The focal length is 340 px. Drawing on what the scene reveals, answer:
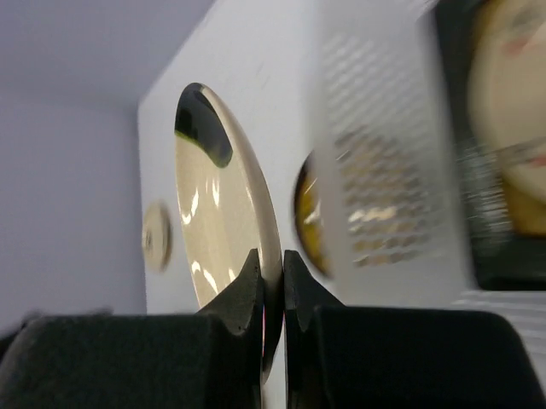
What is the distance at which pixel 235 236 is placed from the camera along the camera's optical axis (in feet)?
0.616

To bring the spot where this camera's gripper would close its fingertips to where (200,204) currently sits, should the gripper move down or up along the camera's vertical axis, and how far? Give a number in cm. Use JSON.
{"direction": "up", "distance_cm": 2.5}

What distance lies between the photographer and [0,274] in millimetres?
757

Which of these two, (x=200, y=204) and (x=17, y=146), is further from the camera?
(x=17, y=146)

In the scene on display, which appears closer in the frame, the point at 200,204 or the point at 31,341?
the point at 31,341

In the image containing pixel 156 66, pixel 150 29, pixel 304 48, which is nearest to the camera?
pixel 304 48

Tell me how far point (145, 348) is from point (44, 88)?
0.766 metres

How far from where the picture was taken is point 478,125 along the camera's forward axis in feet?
0.766

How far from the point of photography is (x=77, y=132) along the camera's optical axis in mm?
765

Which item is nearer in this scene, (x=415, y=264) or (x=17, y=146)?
(x=415, y=264)

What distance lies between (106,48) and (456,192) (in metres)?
0.580

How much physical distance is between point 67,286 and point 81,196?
0.244 meters

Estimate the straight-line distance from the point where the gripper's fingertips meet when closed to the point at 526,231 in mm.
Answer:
169

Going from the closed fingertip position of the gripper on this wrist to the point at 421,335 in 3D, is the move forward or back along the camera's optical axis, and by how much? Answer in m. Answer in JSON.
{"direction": "back", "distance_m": 0.116}

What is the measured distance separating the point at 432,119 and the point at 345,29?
0.481 feet

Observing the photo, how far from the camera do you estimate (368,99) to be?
0.320m

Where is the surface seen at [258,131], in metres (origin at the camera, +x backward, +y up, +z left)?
(-0.458, 0.103, 0.025)

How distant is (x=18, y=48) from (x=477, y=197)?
67.1cm

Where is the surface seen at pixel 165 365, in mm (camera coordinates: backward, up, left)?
(-31, -15, 11)

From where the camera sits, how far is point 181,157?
0.218 metres

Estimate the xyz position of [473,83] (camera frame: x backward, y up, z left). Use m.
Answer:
(-0.236, 0.087, -0.140)

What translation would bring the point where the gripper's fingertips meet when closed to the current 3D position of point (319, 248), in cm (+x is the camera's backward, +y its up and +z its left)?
(-21.4, -2.2, -4.8)

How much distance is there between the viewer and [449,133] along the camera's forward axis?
0.258 meters

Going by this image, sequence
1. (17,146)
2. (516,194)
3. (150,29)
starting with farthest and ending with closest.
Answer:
(17,146) → (150,29) → (516,194)

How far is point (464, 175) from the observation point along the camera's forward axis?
0.249 meters

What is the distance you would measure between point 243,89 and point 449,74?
304 mm

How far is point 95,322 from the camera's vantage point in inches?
1.35
